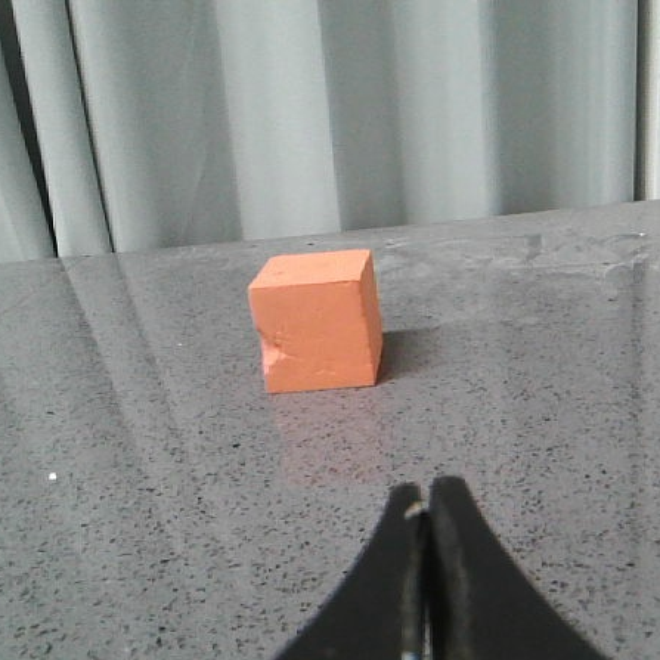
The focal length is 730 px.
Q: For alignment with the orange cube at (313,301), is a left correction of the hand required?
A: yes
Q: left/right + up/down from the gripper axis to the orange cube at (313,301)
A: left: 6.2 cm, down: 4.4 cm
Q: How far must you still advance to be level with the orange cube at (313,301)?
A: 25.9 cm
